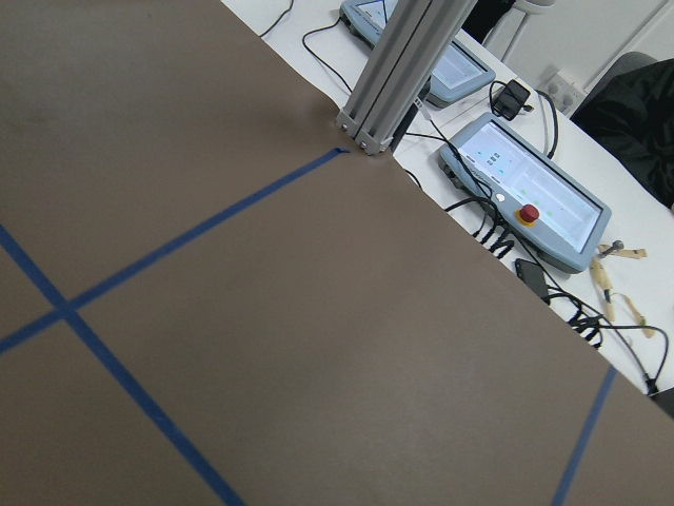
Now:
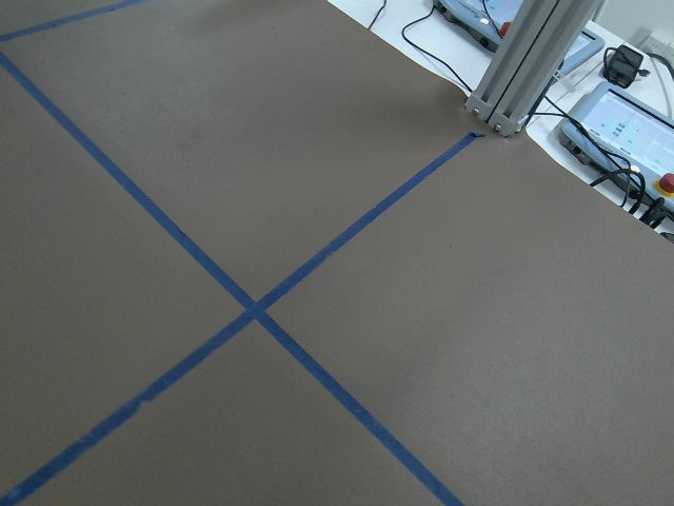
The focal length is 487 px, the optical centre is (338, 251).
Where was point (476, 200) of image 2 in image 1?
[329, 214]
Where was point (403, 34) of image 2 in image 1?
[304, 41]
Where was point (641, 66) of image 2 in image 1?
[526, 102]
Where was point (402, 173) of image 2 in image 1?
[259, 180]
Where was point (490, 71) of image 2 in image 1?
[358, 88]
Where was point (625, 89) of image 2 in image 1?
[508, 121]
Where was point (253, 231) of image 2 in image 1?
[80, 226]
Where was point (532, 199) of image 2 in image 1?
[385, 217]
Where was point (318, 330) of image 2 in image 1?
[132, 334]
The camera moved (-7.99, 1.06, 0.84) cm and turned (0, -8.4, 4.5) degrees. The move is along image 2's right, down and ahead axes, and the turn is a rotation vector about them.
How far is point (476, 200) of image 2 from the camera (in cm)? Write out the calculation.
Match in image 1: (329, 214)
Lens distortion: small
Corrected for the turn = (329, 214) rotated by (0, 8.4, -4.5) degrees = (398, 212)
Shift in x = 398 - 476 = -78 px
Pixels from centre = 398 - 338 = 60 px
Depth = (focal length · move right - pixels from centre · move ahead) / shift = (487 · (-7.99) - 60 · 0.84) / (-78) = (-3891.13 - 50.4) / (-78) = -3941.53 / (-78) = 50.5 cm
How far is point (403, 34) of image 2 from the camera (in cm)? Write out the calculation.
Match in image 1: (304, 41)
Lens distortion: small
Corrected for the turn = (304, 41) rotated by (0, 8.4, -4.5) degrees = (359, 42)
Shift in x = 359 - 403 = -44 px
Pixels from centre = 359 - 338 = 21 px
Depth = (focal length · move right - pixels from centre · move ahead) / shift = (487 · (-7.99) - 21 · 0.84) / (-44) = (-3891.13 - 17.64) / (-44) = -3908.77 / (-44) = 88.8 cm
